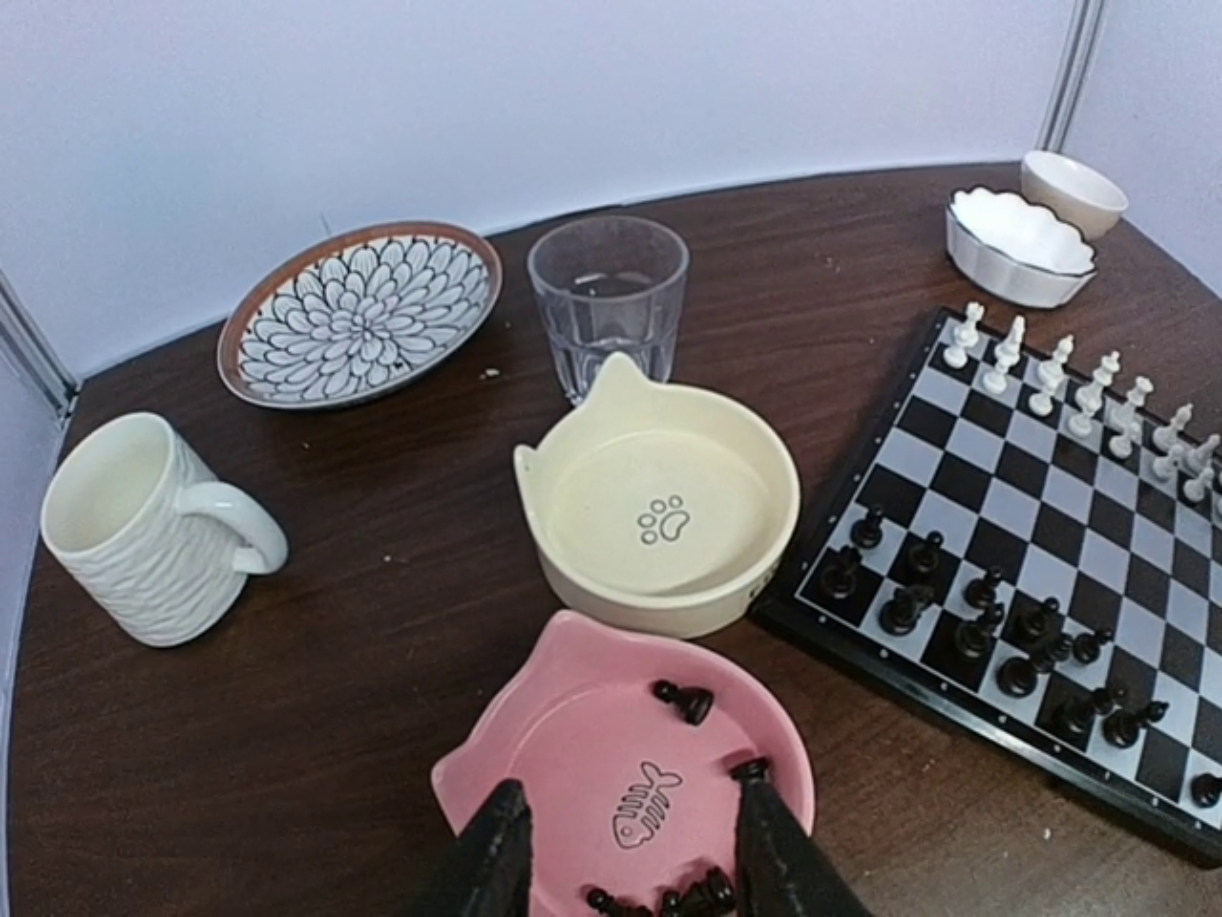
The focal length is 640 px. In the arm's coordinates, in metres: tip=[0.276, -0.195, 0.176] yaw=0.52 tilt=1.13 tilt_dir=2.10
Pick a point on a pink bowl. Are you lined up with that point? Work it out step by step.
Pink bowl: pixel (631, 791)
Spot straight below the gripper: (643, 881)
Gap right in the picture ≈ -0.006 m
Gap up in the picture ≈ 0.037 m
Picture right, in the arm's axes = (cos(yaw), sin(yaw)) = (cos(0.52), sin(0.52)) = (0.868, 0.497)
Picture up, in the arm's axes = (-sin(yaw), cos(yaw)) = (-0.497, 0.868)
Move = gap right × picture right + gap up × picture up = -0.006 × (0.868, 0.497) + 0.037 × (-0.497, 0.868) = (-0.024, 0.029) m
Target = tip + move = (0.276, -0.195) + (-0.024, 0.029) = (0.252, -0.166) m
Length of the move = √((-0.024)² + 0.029²) = 0.038 m
Lined up (within 0.02 m)? 0.038 ≥ 0.02, so no
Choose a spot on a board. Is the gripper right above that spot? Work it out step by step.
Board: pixel (1079, 526)
Spot straight below the gripper: (643, 881)
Gap right in the picture ≈ 0.241 m
Gap up in the picture ≈ 0.153 m
Picture right, in the arm's axes = (cos(yaw), sin(yaw)) = (cos(0.52), sin(0.52)) = (0.868, 0.497)
Picture up, in the arm's axes = (-sin(yaw), cos(yaw)) = (-0.497, 0.868)
Move = gap right × picture right + gap up × picture up = 0.241 × (0.868, 0.497) + 0.153 × (-0.497, 0.868) = (0.133, 0.253) m
Target = tip + move = (0.276, -0.195) + (0.133, 0.253) = (0.409, 0.058) m
Length of the move = √(0.133² + 0.253²) = 0.286 m
Lined up (within 0.02 m)? 0.286 ≥ 0.02, so no
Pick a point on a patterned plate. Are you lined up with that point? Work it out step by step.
Patterned plate: pixel (375, 304)
Spot straight below the gripper: (643, 881)
Gap right in the picture ≈ -0.197 m
Gap up in the picture ≈ 0.360 m
Picture right, in the arm's axes = (cos(yaw), sin(yaw)) = (cos(0.52), sin(0.52)) = (0.868, 0.497)
Picture up, in the arm's axes = (-sin(yaw), cos(yaw)) = (-0.497, 0.868)
Move = gap right × picture right + gap up × picture up = -0.197 × (0.868, 0.497) + 0.360 × (-0.497, 0.868) = (-0.350, 0.215) m
Target = tip + move = (0.276, -0.195) + (-0.350, 0.215) = (-0.074, 0.020) m
Length of the move = √((-0.350)² + 0.215²) = 0.411 m
Lined up (within 0.02 m)? 0.411 ≥ 0.02, so no
